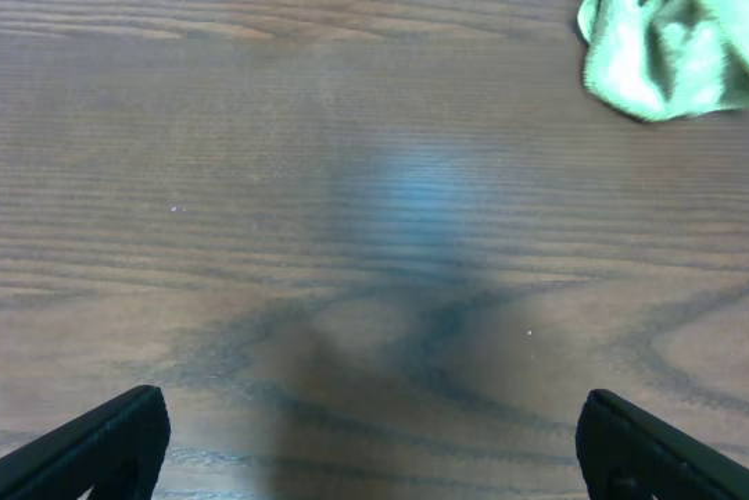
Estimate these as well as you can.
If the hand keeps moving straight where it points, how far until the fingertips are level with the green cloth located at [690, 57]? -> Looks like 23.8 cm.
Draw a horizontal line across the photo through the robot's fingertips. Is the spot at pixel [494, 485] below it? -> Yes.
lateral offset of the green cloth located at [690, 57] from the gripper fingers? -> Close to 20.4 cm right.
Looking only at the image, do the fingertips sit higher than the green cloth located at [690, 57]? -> No.
